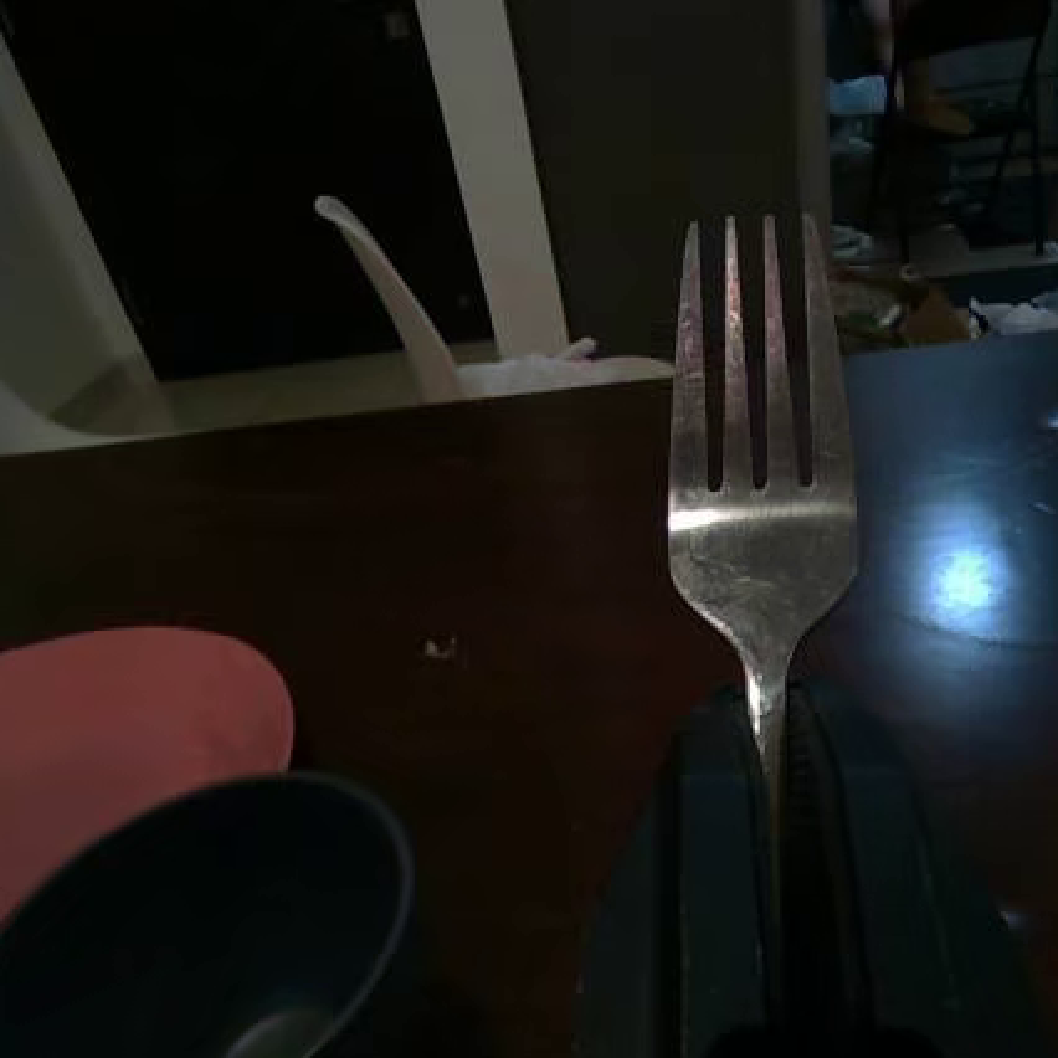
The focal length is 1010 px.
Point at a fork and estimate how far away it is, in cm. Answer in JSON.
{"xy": [763, 552], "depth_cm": 12.1}
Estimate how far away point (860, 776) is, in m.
0.083
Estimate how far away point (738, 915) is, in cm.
7.2
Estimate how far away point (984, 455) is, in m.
0.458
